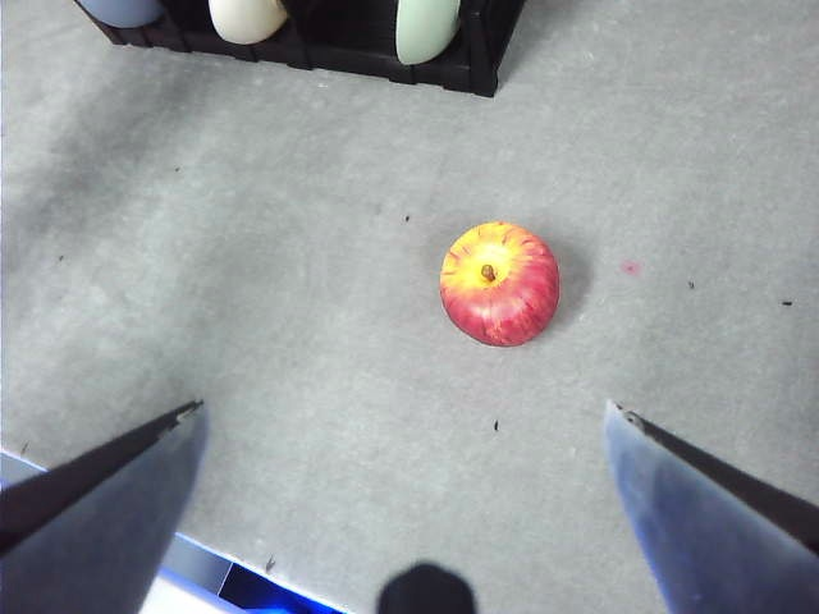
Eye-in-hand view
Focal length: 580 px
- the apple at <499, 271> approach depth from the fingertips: 20 centimeters.
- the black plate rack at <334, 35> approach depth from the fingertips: 43 centimeters.
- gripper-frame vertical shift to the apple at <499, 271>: Down: 3 centimeters.
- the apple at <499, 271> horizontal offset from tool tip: Right: 5 centimeters.
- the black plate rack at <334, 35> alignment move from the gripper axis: Left: 7 centimeters, up: 11 centimeters.
